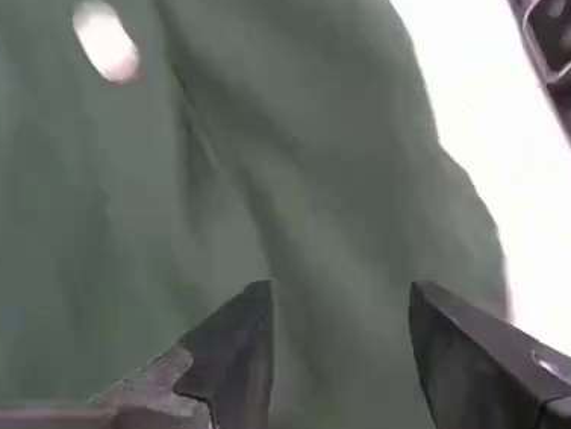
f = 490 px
[request] Measure how much further back point (x=508, y=141) is relative to point (x=35, y=111). Answer in inches.
[reply] It's 1.9 inches farther away.
[request] Compared with point (x=32, y=206), is point (x=153, y=2) closer to the camera?
[reply] No
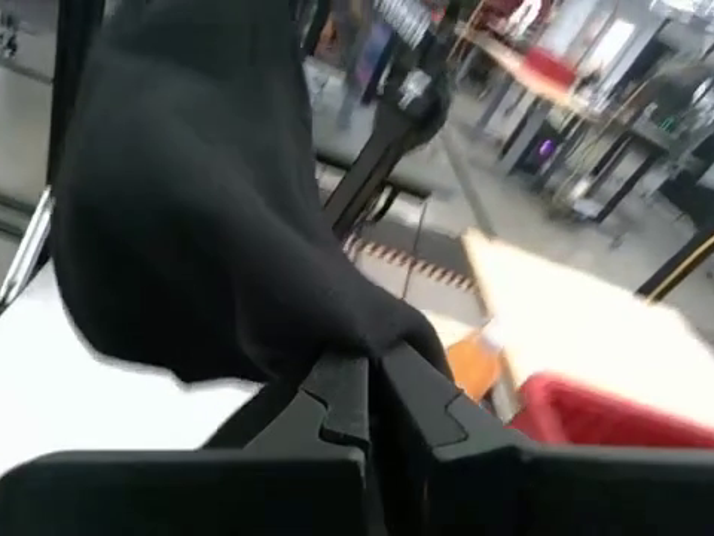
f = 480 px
[request] Measure how much further back point (x=18, y=140) is relative to point (x=61, y=447). Answer in inches.
[reply] It's 61.3 inches farther away.
[request] Compared with point (x=420, y=107), is point (x=491, y=444) closer to the camera?
[reply] Yes
